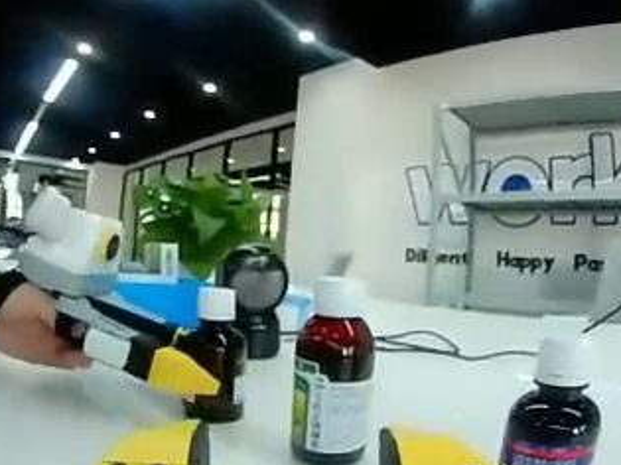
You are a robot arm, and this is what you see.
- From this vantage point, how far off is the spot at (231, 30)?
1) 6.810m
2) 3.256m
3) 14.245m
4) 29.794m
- 2
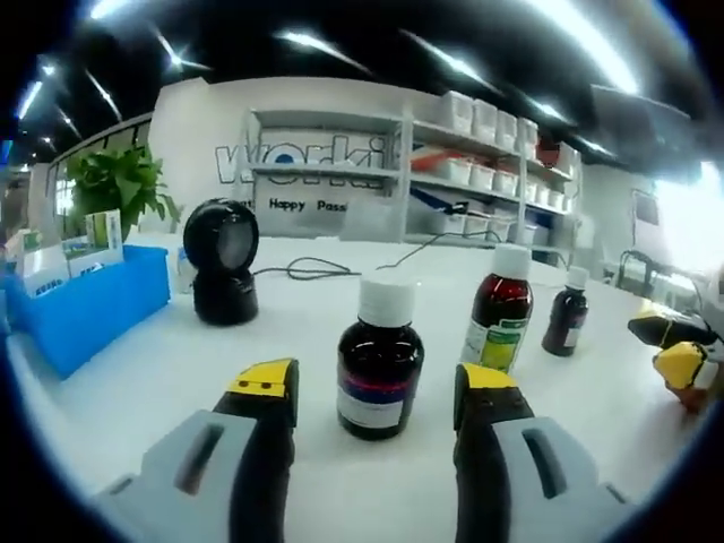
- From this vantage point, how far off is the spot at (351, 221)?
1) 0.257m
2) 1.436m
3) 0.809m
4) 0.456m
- 2
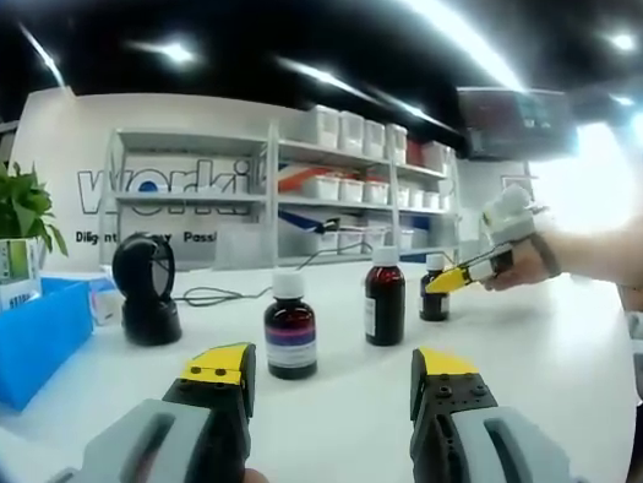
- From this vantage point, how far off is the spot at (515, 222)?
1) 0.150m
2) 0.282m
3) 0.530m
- 2
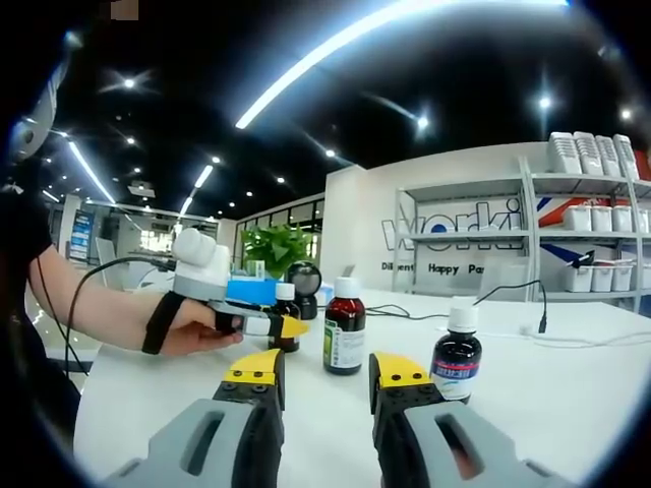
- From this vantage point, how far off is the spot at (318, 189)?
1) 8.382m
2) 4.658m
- 2
